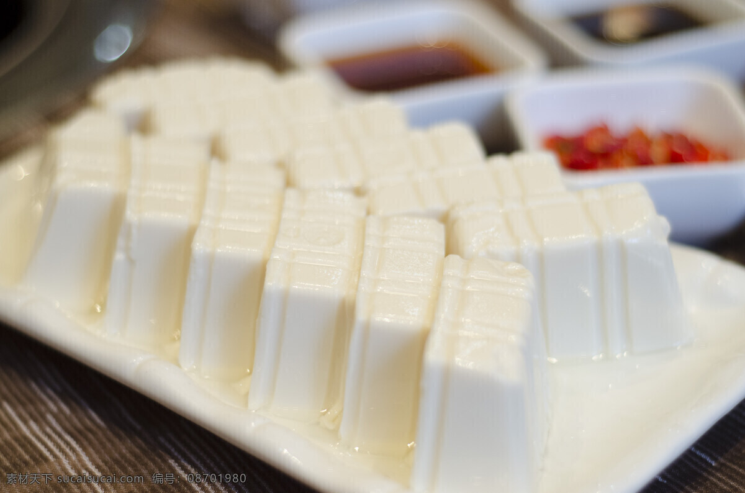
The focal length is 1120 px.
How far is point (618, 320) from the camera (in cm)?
27.5
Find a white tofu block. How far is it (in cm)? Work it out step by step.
Position in the image: (584, 266)
Edges: (459, 206), (689, 327)
Size in pixels = √((689 − 459)² + (327 − 206)²) = 260 px
True size ≈ 6.3 cm
Distance = focal length × true size ÷ size in pixels = 1120 × 6.3 ÷ 260 = 27.1 cm
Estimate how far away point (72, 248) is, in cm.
28.6
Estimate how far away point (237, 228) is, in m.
0.270
